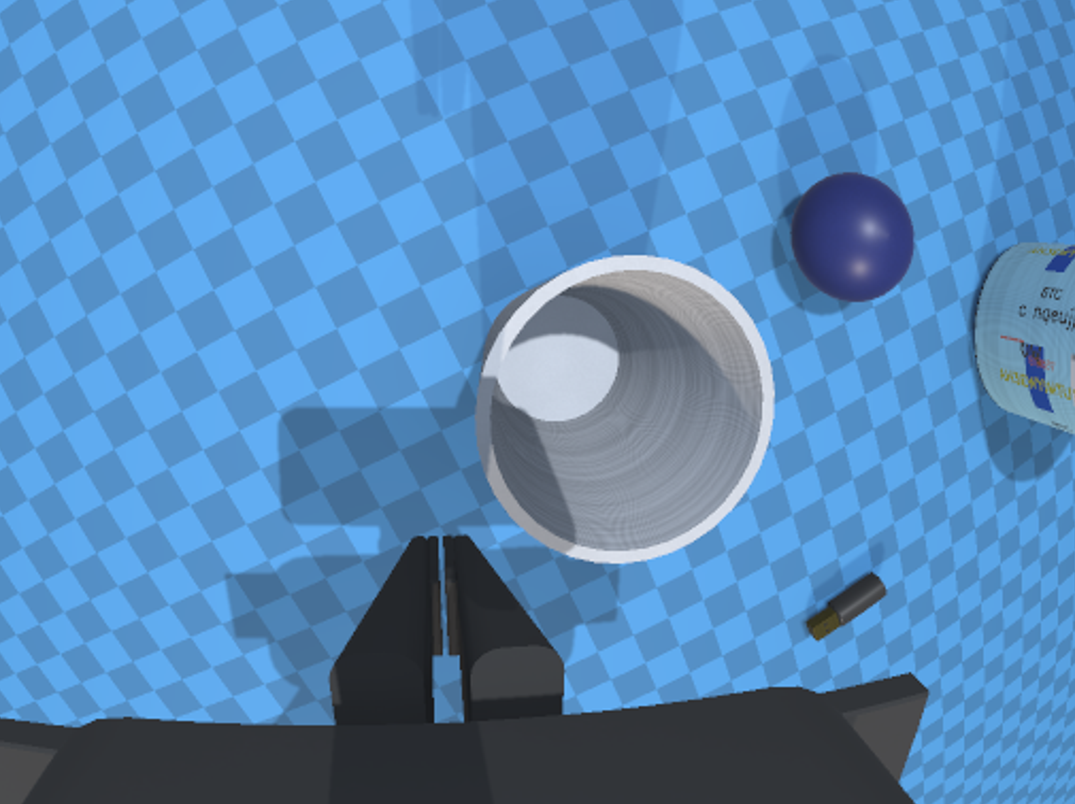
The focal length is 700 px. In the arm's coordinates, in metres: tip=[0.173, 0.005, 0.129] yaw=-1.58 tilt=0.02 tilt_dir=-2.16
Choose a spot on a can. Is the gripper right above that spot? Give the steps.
Can: at (1056, 337)
Spot straight below the gripper: (431, 459)
Offset right in the picture ~ 0.219 m
Offset up in the picture ~ 0.044 m
Picture right, in the arm's axes = (cos(yaw), sin(yaw)) = (cos(-1.58), sin(-1.58)) = (-0.009, -1.000)
Picture up, in the arm's axes = (-sin(yaw), cos(yaw)) = (1.000, -0.009)
Move = offset right * picture right + offset up * picture up = 0.219 * (-0.009, -1.000) + 0.044 * (1.000, -0.009) = (0.042, -0.219) m
Target = tip + move = (0.173, 0.005) + (0.042, -0.219) = (0.215, -0.214) m
Distance to move = sqrt(0.042**2 + (-0.219)**2) = 0.223 m
Lined up (within 0.02 m)? 0.223 >= 0.02, so no
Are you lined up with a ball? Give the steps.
Ball: at (852, 237)
Spot straight below the gripper: (431, 459)
Offset right in the picture ~ 0.127 m
Offset up in the picture ~ 0.072 m
Picture right, in the arm's axes = (cos(yaw), sin(yaw)) = (cos(-1.58), sin(-1.58)) = (-0.009, -1.000)
Picture up, in the arm's axes = (-sin(yaw), cos(yaw)) = (1.000, -0.009)
Move = offset right * picture right + offset up * picture up = 0.127 * (-0.009, -1.000) + 0.072 * (1.000, -0.009) = (0.071, -0.128) m
Target = tip + move = (0.173, 0.005) + (0.071, -0.128) = (0.244, -0.123) m
Distance to move = sqrt(0.071**2 + (-0.128)**2) = 0.146 m
Lined up (within 0.02 m)? 0.146 >= 0.02, so no
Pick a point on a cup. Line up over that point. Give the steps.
Cup: at (622, 407)
Spot straight below the gripper: (431, 459)
Offset right in the picture ~ 0.059 m
Offset up in the picture ~ 0.019 m
Picture right, in the arm's axes = (cos(yaw), sin(yaw)) = (cos(-1.58), sin(-1.58)) = (-0.009, -1.000)
Picture up, in the arm's axes = (-sin(yaw), cos(yaw)) = (1.000, -0.009)
Move = offset right * picture right + offset up * picture up = 0.059 * (-0.009, -1.000) + 0.019 * (1.000, -0.009) = (0.018, -0.059) m
Target = tip + move = (0.173, 0.005) + (0.018, -0.059) = (0.191, -0.054) m
Distance to move = sqrt(0.018**2 + (-0.059)**2) = 0.062 m
Lined up to begin with (within 0.02 m)? 0.062 >= 0.02, so no
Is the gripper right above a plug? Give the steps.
Plug: at (848, 607)
Spot straight below the gripper: (431, 459)
Offset right in the picture ~ 0.163 m
Offset up in the picture ~ -0.069 m
Picture right, in the arm's axes = (cos(yaw), sin(yaw)) = (cos(-1.58), sin(-1.58)) = (-0.009, -1.000)
Picture up, in the arm's axes = (-sin(yaw), cos(yaw)) = (1.000, -0.009)
Move = offset right * picture right + offset up * picture up = 0.163 * (-0.009, -1.000) + (-0.069) * (1.000, -0.009) = (-0.070, -0.162) m
Target = tip + move = (0.173, 0.005) + (-0.070, -0.162) = (0.103, -0.157) m
Distance to move = sqrt((-0.070)**2 + (-0.162)**2) = 0.176 m
Lined up (within 0.02 m)? 0.176 >= 0.02, so no
